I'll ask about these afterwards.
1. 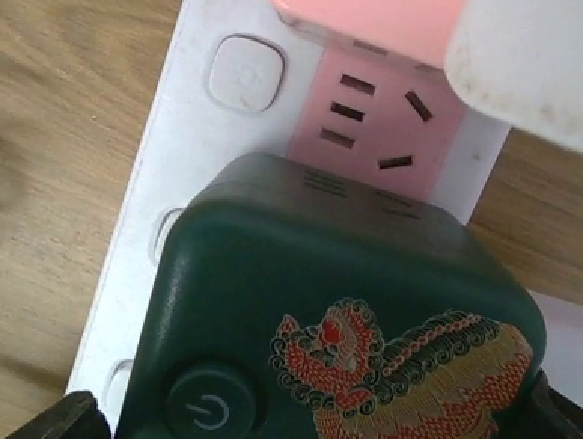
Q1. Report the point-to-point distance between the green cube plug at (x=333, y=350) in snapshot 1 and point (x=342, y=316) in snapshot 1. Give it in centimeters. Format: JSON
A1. {"result_cm": 0.5}

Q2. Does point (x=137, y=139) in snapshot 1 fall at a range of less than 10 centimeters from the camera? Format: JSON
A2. {"result": false}

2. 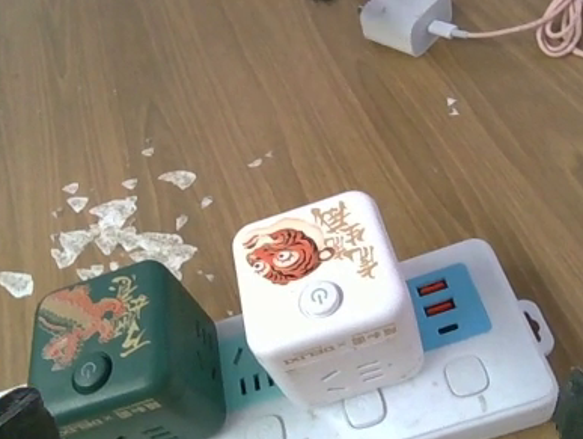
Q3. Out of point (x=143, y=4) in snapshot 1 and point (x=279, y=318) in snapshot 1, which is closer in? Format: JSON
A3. {"result": "point (x=279, y=318) in snapshot 1"}

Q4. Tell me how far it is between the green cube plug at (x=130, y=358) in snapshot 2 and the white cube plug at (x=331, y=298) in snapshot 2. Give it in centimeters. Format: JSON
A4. {"result_cm": 7.3}

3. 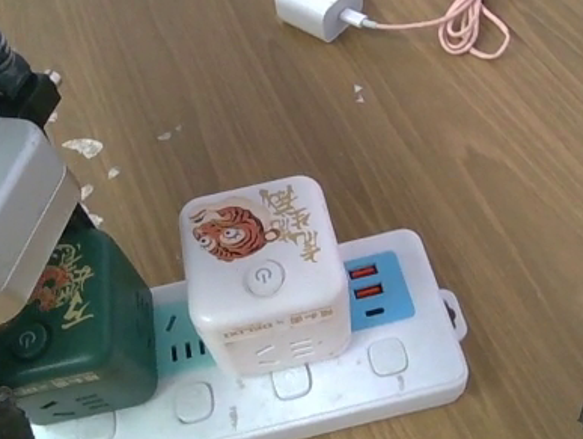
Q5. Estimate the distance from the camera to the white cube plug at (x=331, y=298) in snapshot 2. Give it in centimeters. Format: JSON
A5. {"result_cm": 19.5}

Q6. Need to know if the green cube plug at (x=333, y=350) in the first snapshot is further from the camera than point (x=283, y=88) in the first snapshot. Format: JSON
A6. {"result": false}

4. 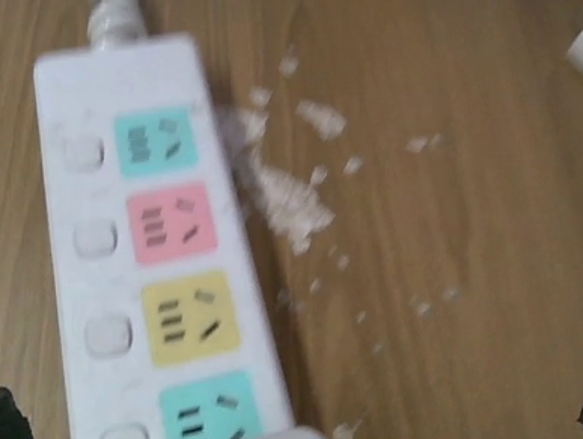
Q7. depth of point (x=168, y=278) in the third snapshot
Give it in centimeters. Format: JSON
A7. {"result_cm": 31.5}

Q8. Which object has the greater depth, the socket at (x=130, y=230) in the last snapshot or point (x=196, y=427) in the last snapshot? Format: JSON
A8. {"result": "socket at (x=130, y=230) in the last snapshot"}

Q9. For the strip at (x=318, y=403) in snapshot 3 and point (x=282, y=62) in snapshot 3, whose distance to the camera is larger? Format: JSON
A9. {"result": "point (x=282, y=62) in snapshot 3"}

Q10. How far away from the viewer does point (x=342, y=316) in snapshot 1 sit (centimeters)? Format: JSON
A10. {"result_cm": 8.3}

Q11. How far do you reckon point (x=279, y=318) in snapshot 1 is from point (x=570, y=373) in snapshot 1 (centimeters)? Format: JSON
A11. {"result_cm": 6.3}

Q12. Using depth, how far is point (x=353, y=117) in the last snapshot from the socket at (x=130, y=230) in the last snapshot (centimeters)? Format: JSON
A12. {"result_cm": 13.6}

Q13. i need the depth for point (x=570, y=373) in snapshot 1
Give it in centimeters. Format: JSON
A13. {"result_cm": 11.1}

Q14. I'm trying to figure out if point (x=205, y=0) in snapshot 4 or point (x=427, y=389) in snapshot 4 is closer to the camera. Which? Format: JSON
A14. {"result": "point (x=427, y=389) in snapshot 4"}

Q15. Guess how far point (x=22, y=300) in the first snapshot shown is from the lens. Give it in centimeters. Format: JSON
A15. {"result_cm": 17.9}

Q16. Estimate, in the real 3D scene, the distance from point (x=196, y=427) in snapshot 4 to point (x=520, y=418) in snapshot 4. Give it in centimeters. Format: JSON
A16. {"result_cm": 13.8}

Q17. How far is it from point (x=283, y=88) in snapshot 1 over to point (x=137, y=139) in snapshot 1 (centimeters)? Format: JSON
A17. {"result_cm": 5.5}

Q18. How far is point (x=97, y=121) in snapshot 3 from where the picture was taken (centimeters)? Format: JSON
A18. {"result_cm": 38.3}

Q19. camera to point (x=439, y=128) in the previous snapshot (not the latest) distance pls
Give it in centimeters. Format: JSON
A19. {"result_cm": 34.6}

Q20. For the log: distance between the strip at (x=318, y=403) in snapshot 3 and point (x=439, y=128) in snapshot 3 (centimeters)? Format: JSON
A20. {"result_cm": 18.2}

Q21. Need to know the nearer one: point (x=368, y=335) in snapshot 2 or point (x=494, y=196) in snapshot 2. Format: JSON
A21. {"result": "point (x=368, y=335) in snapshot 2"}

